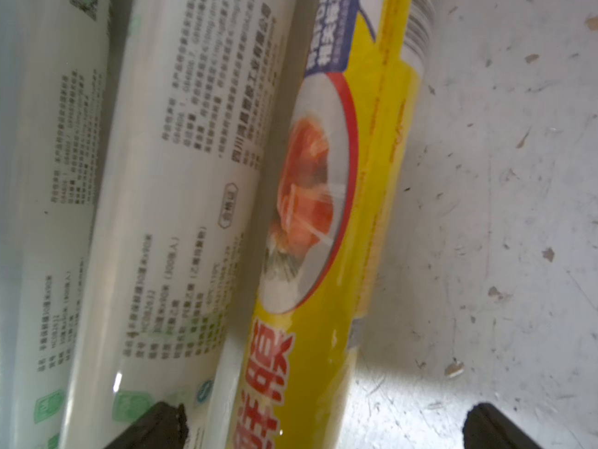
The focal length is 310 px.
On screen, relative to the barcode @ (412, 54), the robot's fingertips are lower.
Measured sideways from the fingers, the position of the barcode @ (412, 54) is 2.6 cm right.
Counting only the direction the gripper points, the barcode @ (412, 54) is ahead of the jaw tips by 4.0 cm.
